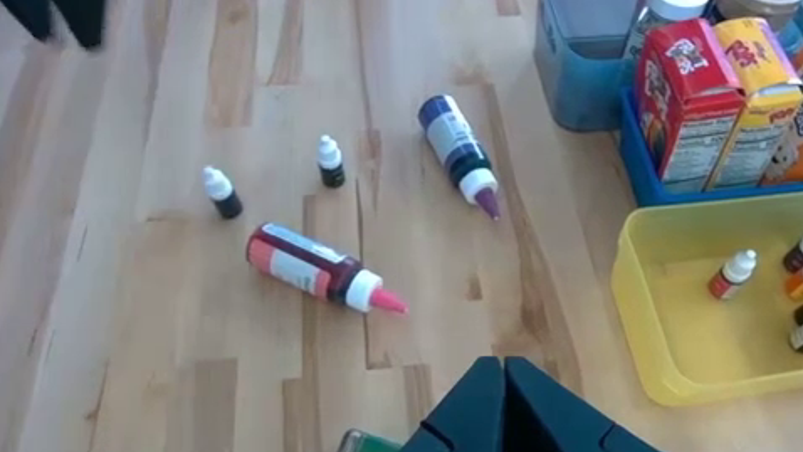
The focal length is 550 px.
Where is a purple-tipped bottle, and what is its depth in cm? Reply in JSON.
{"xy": [451, 136], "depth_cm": 43.1}
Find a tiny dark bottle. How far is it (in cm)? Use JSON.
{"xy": [331, 160], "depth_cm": 41.9}
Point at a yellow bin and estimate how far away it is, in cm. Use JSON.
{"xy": [711, 353], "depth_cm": 38.7}
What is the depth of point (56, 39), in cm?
50.8
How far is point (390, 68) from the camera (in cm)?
50.8
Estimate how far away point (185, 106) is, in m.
0.48
